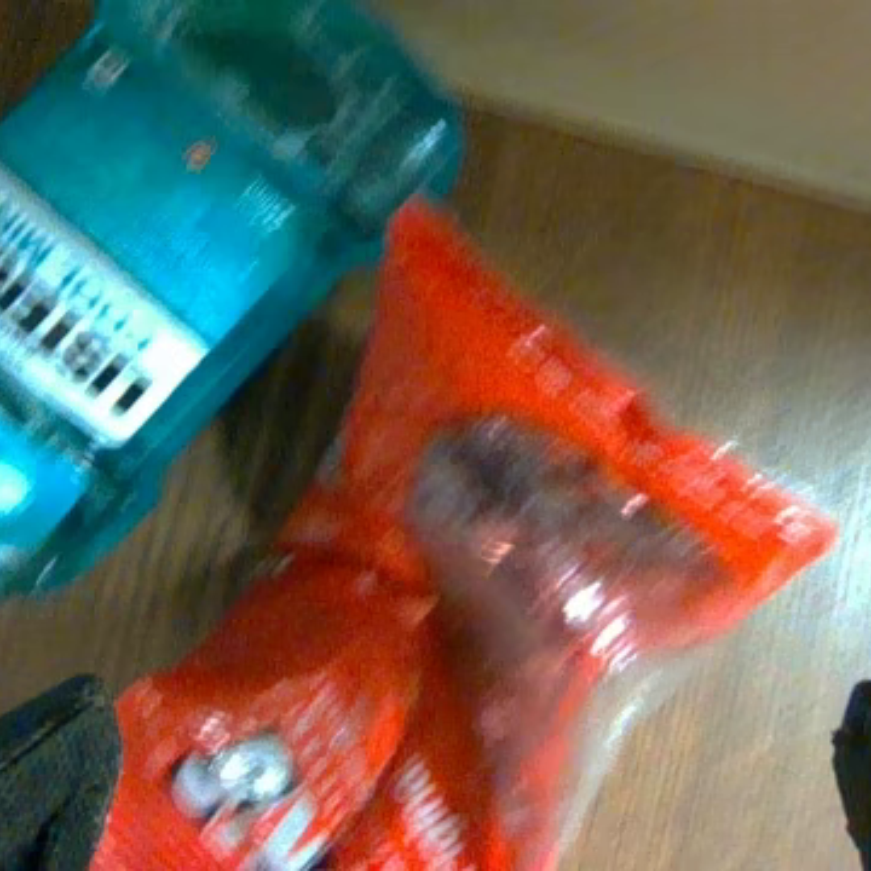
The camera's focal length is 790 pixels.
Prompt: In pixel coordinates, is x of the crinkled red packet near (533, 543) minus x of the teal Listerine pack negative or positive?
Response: Positive.

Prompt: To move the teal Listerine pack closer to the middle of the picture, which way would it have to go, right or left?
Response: Right.

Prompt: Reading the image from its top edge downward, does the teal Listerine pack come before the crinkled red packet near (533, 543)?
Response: Yes.

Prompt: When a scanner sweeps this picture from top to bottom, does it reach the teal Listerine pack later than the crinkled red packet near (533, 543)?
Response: No.

